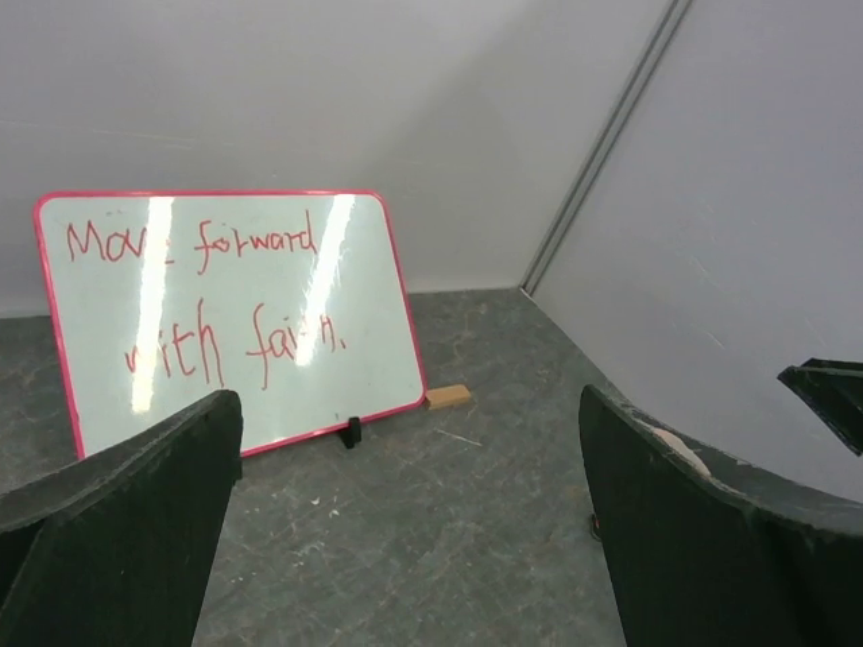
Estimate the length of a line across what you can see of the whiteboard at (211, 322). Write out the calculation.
Real size ≈ 41.5 cm
Edges: (55, 325), (410, 319)
Size in pixels = √((410 - 55)² + (325 - 319)²) = 355 px
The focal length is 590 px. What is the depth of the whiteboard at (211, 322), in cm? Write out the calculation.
Distance from the camera = focal length · real size / size in pixels = 590 · 41.5 / 355 = 69.0 cm
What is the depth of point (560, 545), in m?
0.710
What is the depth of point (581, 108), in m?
0.983
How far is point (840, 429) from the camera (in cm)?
43.3
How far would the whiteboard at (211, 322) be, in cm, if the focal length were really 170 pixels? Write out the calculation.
Distance from the camera = focal length · real size / size in pixels = 170 · 41.5 / 355 = 19.9 cm
